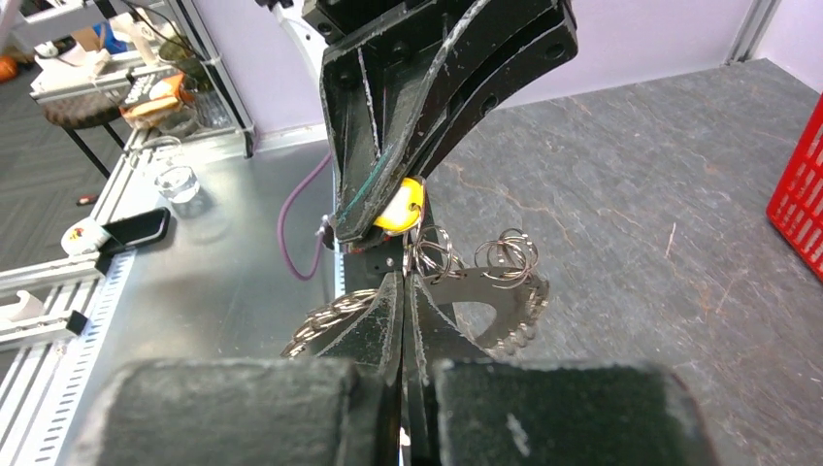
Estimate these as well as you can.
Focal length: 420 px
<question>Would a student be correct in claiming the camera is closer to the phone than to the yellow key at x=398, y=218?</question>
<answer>no</answer>
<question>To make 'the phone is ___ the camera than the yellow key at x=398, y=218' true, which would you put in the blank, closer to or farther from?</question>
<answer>farther from</answer>
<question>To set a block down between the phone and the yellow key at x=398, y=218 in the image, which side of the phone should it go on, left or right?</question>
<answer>right</answer>
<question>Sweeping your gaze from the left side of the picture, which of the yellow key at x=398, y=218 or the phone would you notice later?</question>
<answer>the yellow key</answer>
